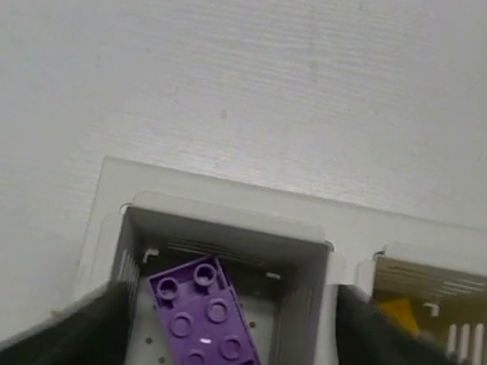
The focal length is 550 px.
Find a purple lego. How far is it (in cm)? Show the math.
Location: (197, 304)
Edges: (172, 350), (245, 324)
Span in pixels = sqrt((245 - 172)^2 + (350 - 324)^2) = 77 px
Real span: about 3.2 cm
Distance = focal length * real span / span in pixels = 550 * 3.2 / 77 = 22.9 cm
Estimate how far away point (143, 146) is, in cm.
32.7
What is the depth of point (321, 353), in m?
0.188
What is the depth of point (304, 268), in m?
0.236
